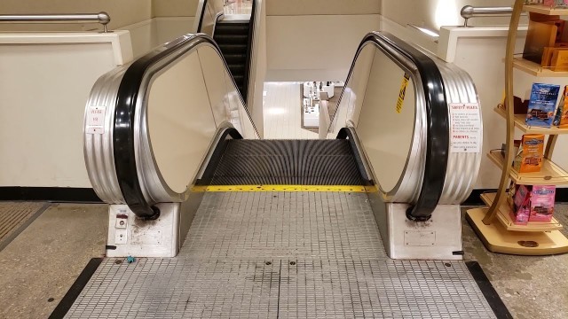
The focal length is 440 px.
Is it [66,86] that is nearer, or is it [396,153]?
[396,153]

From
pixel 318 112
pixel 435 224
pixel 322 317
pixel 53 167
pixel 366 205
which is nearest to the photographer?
pixel 322 317

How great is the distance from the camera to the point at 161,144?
2396 mm

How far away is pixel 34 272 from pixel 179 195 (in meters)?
1.04

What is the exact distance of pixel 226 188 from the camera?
3291 millimetres

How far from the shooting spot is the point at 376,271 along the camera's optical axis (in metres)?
2.35

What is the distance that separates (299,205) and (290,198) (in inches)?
4.8

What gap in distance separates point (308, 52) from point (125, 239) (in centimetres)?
706

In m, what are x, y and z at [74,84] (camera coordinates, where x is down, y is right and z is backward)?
(-0.57, -1.61, -3.36)

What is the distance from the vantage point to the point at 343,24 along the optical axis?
8734 mm

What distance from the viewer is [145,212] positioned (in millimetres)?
2436

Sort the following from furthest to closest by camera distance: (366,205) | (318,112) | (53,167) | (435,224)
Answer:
(318,112), (53,167), (366,205), (435,224)

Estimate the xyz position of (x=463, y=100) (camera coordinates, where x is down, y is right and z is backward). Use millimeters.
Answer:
(-302, 919, -2242)

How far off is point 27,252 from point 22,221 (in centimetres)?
52

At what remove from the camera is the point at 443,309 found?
2098mm

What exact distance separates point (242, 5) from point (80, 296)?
11030 millimetres

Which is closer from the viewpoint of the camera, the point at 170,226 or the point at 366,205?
the point at 170,226

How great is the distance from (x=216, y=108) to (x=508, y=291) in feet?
8.53

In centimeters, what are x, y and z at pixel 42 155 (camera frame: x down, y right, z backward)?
(-3, -195, -354)

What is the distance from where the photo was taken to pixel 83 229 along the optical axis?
3197mm

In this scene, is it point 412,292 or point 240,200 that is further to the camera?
point 240,200

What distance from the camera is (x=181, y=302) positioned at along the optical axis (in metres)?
2.16

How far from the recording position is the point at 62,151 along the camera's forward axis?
3.53 m
